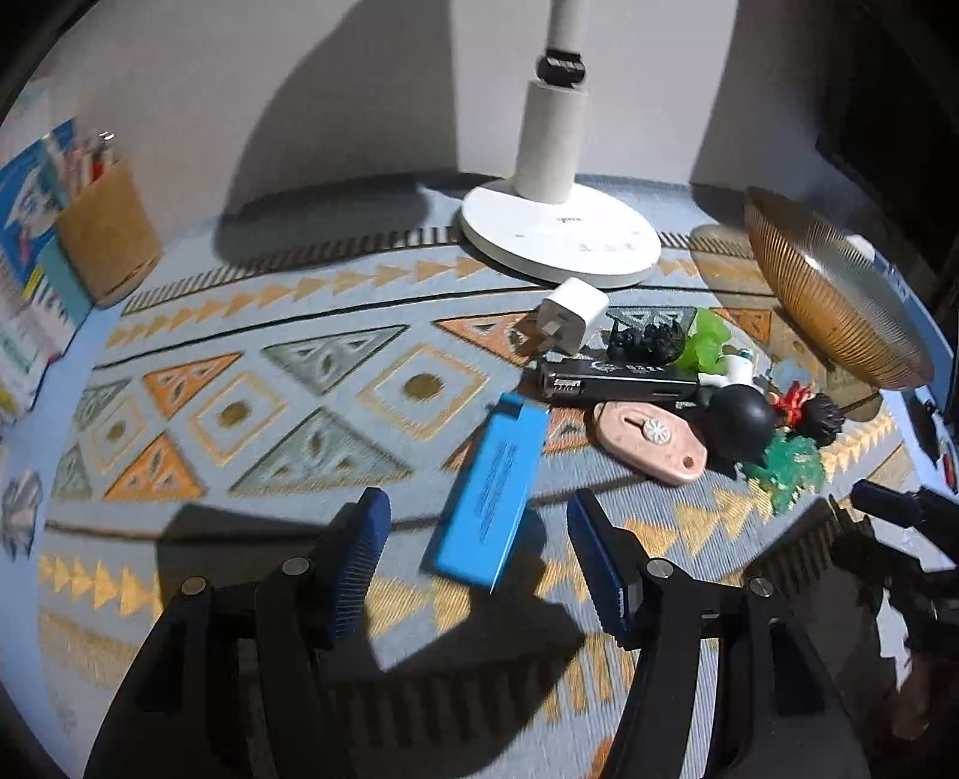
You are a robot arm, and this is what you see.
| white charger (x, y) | [570, 315] |
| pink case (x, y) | [651, 441] |
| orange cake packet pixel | orange cake packet not found |
